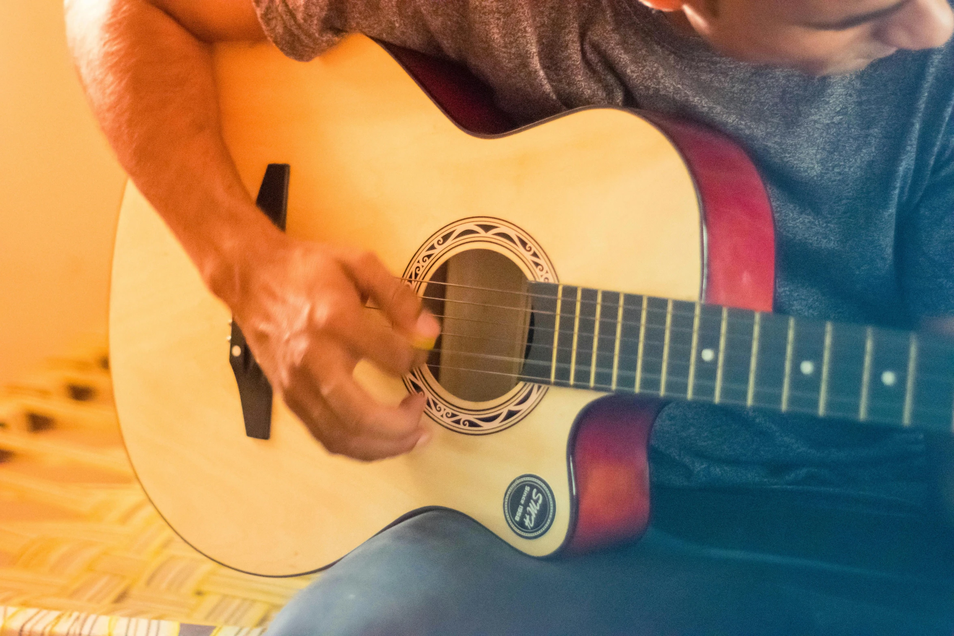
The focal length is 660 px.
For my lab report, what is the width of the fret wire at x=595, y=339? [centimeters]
0.3 cm
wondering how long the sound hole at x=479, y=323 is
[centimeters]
9.4 cm
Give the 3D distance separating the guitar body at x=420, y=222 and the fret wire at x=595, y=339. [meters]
0.136 m
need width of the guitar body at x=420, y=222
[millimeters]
344 mm
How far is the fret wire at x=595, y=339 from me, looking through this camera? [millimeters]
376 mm
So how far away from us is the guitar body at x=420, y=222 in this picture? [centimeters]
42.5 cm
